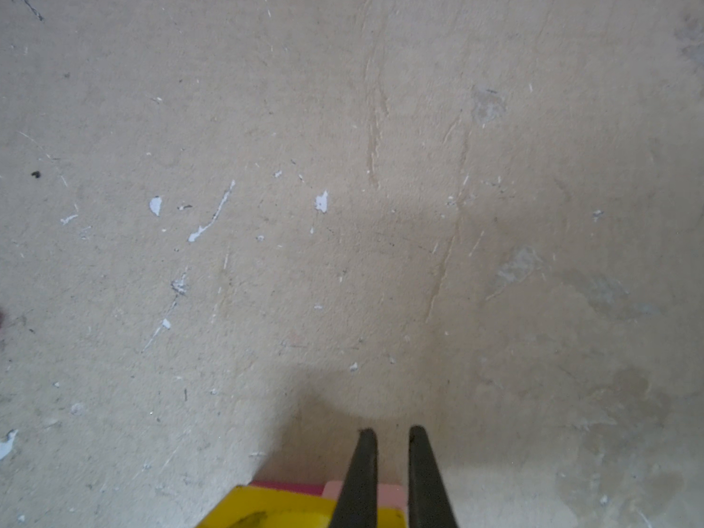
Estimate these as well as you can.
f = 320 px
Tell me the distance from the viewpoint to the point at x=78, y=451. Reply in plain English. Roughly 13.5 cm from the viewpoint.
Compute the depth of the point at x=274, y=481 in camera coordinates. Reply in plain English. It's 12.6 cm away.
What's the camera's distance to the point at x=602, y=204? Reply in plain English. About 12.8 cm from the camera.
Measure how far the point at x=274, y=481 and the point at x=602, y=204 are from each other. Reply in plain English. ~17.3 cm
